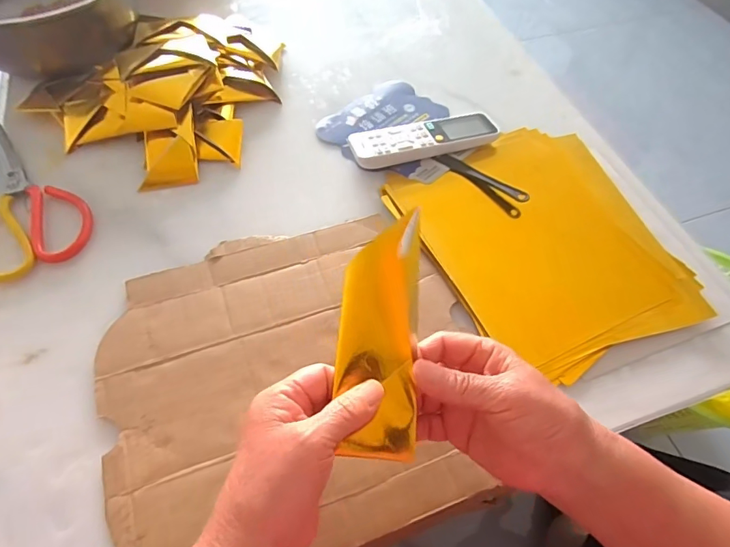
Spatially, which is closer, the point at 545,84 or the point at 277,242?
the point at 277,242

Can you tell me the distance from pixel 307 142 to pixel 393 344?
33.4cm

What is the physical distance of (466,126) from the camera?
539 mm

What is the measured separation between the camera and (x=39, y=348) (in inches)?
15.12

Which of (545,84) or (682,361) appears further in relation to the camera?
(545,84)

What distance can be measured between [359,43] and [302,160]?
0.861 ft

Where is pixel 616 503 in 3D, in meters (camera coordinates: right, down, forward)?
(0.144, 0.132, 0.256)

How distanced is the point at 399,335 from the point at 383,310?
0.019 metres

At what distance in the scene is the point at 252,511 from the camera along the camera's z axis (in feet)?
0.732

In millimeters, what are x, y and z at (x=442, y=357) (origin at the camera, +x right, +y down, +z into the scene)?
(51, 55, 295)

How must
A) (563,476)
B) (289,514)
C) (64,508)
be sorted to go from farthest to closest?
1. (64,508)
2. (563,476)
3. (289,514)

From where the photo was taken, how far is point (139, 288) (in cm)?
41.3

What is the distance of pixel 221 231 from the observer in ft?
1.509

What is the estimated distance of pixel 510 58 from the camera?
25.93 inches

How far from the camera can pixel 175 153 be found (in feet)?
1.626

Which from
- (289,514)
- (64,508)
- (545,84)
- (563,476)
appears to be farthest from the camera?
(545,84)

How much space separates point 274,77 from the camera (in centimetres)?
60.5

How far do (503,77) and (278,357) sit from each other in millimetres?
507

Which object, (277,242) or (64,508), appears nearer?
(64,508)

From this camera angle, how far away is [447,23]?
710 mm

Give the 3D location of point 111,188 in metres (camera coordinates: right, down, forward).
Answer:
(-0.274, -0.092, 0.484)

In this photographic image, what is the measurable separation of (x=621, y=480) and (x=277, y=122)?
50.1 cm

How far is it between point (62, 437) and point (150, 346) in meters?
0.089
